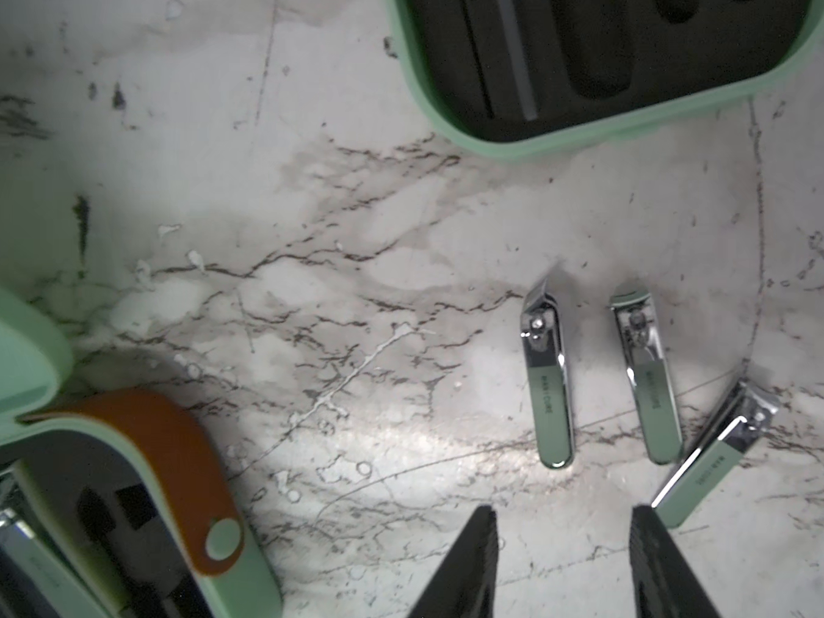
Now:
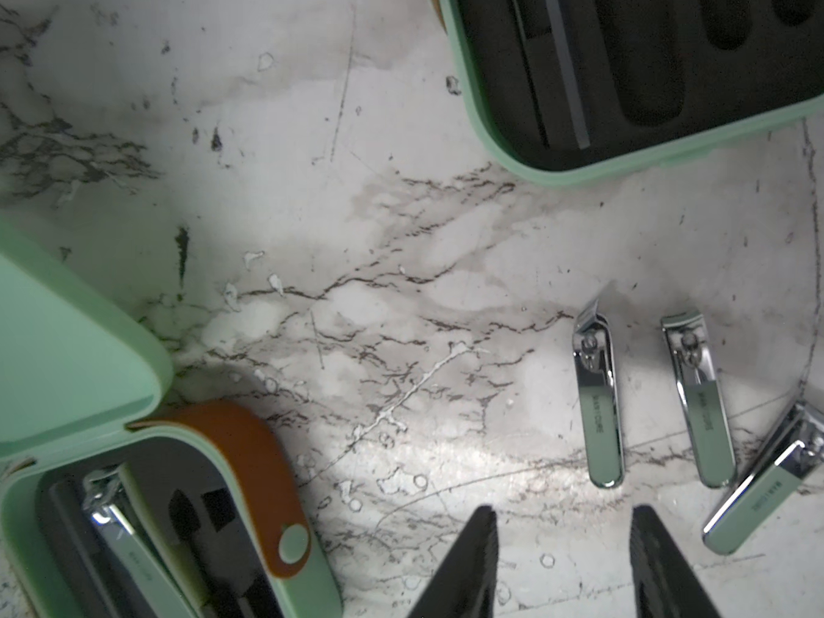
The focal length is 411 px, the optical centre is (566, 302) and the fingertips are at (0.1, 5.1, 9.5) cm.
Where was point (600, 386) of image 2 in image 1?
[549, 367]
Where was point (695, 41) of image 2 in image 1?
[644, 12]
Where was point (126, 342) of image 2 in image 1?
[14, 326]
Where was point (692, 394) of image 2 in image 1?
[640, 373]
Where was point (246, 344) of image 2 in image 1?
[164, 326]
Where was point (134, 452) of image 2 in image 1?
[30, 448]
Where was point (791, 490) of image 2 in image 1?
[733, 464]
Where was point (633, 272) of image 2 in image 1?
[582, 251]
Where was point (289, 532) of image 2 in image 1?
[218, 527]
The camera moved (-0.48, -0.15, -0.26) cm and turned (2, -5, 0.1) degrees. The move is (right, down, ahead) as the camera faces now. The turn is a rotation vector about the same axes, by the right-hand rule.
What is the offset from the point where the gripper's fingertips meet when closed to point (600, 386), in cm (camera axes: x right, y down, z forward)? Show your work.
Match in image 1: (549, 367)
Lens distortion: small
With the camera's turn undone = (549, 367) rotated by (-2, 5, -0.1) degrees = (585, 382)
Shift in x = 585 - 600 = -15 px
Pixels from centre = 585 - 566 = 19 px
Depth = (focal length * move right - pixels from centre * move ahead) / shift = (411 * (-0.48) - 19 * (-0.26)) / (-15) = (-197.28 - (-4.94)) / (-15) = -192.34 / (-15) = 12.8 cm
Right of the camera = (x - centre x) * depth / focal length = (600 - 566) * 12.8 / 411 = 1.1 cm
Down from the camera = (y - centre y) * depth / focal length = (386 - 302) * 12.8 / 411 = 2.6 cm
From the fingertips = (right, down, depth) - fingertips = (1.1, 2.6, 12.8) - (0.1, 5.1, 9.5) = (1.0, -2.5, 3.3) cm
Between the fingers? no
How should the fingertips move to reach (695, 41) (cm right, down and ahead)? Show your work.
Match in image 1: (644, 12)
Lens distortion: small
With the camera's turn undone = (644, 12) rotated by (-2, 5, -0.1) degrees = (679, 27)
Shift in x = 679 - 695 = -16 px
Pixels from centre = 679 - 566 = 113 px
Depth = (focal length * move right - pixels from centre * move ahead) / shift = (411 * (-0.48) - 113 * (-0.26)) / (-16) = (-197.28 - (-29.38)) / (-16) = -167.9 / (-16) = 10.5 cm
Right of the camera: about 3.3 cm
Down from the camera: about -6.2 cm
From the fingertips = (right, down, depth) - fingertips = (3.3, -6.2, 10.5) - (0.1, 5.1, 9.5) = (3.2, -11.3, 1.0) cm
Between the fingers? no
